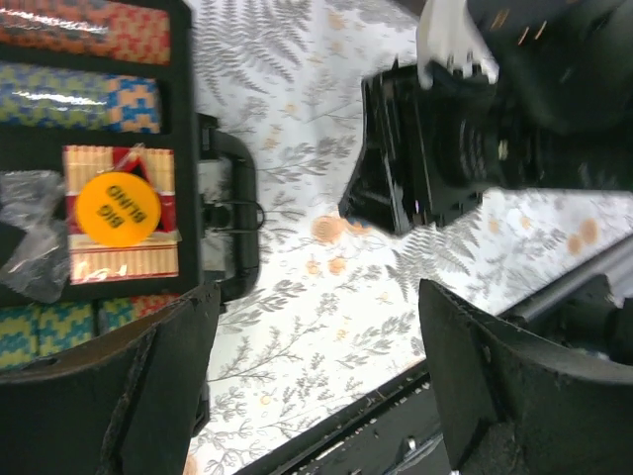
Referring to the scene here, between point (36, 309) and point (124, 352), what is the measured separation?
216 millimetres

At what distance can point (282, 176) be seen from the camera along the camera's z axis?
374mm

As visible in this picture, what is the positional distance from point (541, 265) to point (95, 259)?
1.714ft

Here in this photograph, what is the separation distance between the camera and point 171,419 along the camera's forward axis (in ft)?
0.334

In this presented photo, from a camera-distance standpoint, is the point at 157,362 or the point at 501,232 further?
the point at 501,232

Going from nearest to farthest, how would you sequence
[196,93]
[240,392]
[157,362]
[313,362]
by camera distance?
[157,362], [196,93], [240,392], [313,362]

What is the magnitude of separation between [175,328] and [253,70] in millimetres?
318

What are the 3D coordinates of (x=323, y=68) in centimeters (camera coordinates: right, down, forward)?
(0.2, -17.3, 39.4)

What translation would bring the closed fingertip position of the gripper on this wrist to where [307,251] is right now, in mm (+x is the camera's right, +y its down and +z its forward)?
(-13, -7, 234)

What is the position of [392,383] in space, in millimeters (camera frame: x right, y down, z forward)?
(76, 158, 423)

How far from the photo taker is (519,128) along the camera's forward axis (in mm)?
179

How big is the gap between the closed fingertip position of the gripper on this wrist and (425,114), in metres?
0.123

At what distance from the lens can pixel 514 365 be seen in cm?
7.5

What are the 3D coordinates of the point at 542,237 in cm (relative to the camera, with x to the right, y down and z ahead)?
(30.0, -0.1, 52.5)

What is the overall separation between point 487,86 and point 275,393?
310 millimetres

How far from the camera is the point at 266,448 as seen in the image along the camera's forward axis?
364 mm

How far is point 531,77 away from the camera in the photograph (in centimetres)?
13.1

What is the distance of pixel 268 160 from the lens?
0.369 m

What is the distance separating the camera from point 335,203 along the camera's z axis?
0.397 metres

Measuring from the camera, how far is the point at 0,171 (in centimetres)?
24.1

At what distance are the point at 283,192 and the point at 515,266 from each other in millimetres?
327

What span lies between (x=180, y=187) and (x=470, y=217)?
1.118 ft

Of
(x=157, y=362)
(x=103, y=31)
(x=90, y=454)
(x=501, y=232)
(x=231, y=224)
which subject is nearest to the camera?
(x=90, y=454)

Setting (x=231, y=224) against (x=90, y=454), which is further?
(x=231, y=224)

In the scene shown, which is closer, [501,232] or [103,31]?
[103,31]

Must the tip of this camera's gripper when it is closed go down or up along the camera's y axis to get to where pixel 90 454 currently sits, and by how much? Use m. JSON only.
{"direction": "down", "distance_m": 0.019}

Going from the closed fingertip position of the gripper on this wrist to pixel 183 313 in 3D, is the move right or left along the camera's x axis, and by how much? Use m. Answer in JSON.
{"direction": "left", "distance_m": 0.038}
